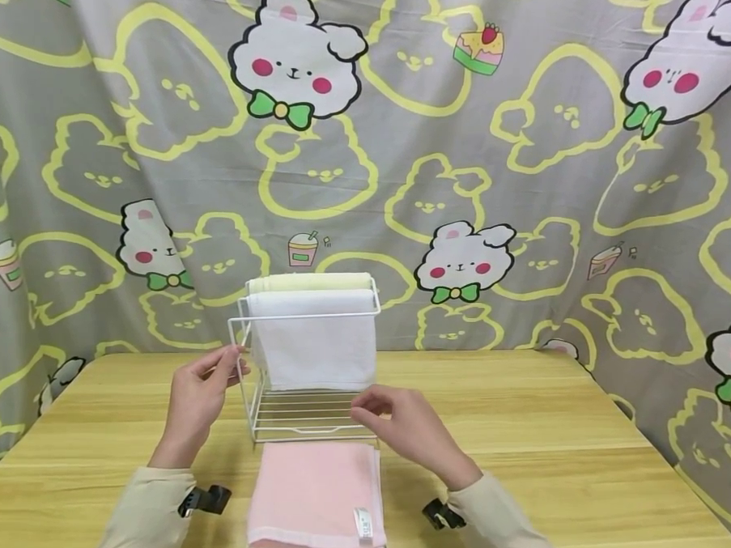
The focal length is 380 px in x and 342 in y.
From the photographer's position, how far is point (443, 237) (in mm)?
727

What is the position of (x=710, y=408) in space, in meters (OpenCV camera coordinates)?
(0.484, 0.209, 0.527)

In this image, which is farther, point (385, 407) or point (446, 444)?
point (385, 407)

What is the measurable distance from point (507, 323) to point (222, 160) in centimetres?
65.8

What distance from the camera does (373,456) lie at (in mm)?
548

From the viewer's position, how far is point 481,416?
0.660 metres

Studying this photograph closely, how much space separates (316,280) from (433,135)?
1.153 feet

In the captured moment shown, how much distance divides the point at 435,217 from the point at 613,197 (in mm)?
289

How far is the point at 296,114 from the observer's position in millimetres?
606

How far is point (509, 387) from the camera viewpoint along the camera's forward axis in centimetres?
73.0

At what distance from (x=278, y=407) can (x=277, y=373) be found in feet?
0.417

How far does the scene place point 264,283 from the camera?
555 mm

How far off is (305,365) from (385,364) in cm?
28.8

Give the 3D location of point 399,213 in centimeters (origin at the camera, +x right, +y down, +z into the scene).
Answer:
(6.3, -12.3, 69.5)

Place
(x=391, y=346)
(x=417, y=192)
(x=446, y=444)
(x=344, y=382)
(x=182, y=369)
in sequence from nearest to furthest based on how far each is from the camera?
(x=446, y=444) → (x=182, y=369) → (x=344, y=382) → (x=417, y=192) → (x=391, y=346)

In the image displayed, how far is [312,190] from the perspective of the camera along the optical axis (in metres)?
0.665

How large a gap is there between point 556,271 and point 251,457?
0.664m

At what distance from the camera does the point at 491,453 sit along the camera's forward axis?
592mm

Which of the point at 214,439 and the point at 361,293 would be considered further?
the point at 214,439

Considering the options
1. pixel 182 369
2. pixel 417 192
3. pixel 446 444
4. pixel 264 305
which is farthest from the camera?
pixel 417 192

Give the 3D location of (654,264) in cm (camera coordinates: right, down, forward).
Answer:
(46.4, -1.7, 60.6)

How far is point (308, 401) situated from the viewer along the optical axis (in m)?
0.644

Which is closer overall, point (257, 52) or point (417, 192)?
point (257, 52)
